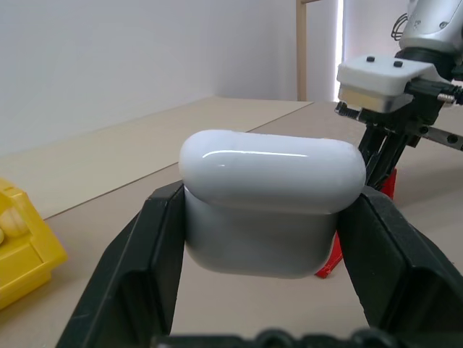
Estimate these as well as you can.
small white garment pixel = Small white garment not visible.
the white case at pixel <271, 199> real width = 46 mm.
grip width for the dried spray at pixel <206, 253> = Dried spray not found.
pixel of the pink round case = No pink round case in this image.
